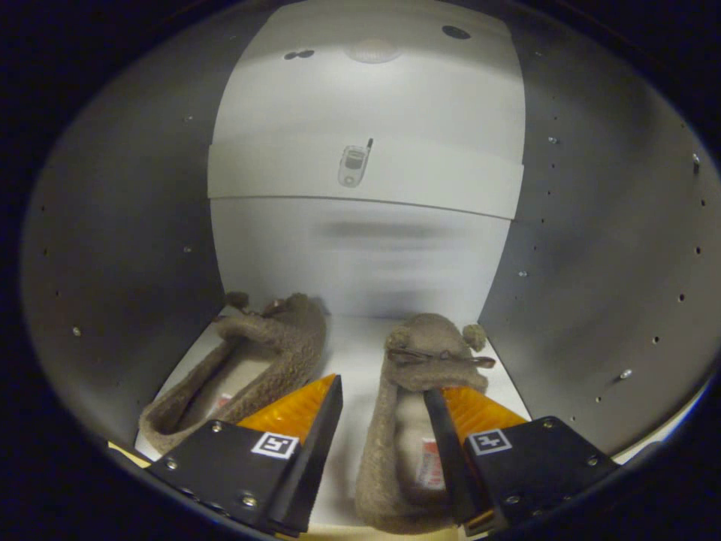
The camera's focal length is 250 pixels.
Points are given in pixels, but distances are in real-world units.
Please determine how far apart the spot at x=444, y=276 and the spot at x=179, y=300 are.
28.3 cm
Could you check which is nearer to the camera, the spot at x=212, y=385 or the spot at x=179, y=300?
the spot at x=212, y=385
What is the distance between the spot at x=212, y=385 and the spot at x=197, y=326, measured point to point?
11.6 cm
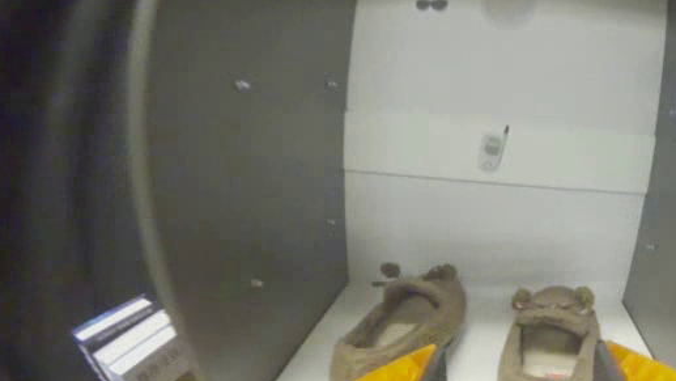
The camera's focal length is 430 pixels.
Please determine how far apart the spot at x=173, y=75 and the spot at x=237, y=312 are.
18.6 cm
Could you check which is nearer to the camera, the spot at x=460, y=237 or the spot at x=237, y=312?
the spot at x=237, y=312
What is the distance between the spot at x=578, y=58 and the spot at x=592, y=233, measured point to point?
22.3 cm
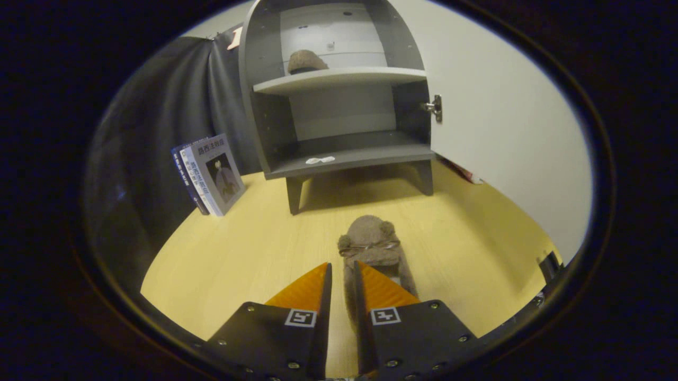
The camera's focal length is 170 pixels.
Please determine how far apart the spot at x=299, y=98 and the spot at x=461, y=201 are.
56.3 cm
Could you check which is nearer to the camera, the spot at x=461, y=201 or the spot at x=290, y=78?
the spot at x=290, y=78
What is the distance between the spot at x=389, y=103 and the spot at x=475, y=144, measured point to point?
39.0 cm
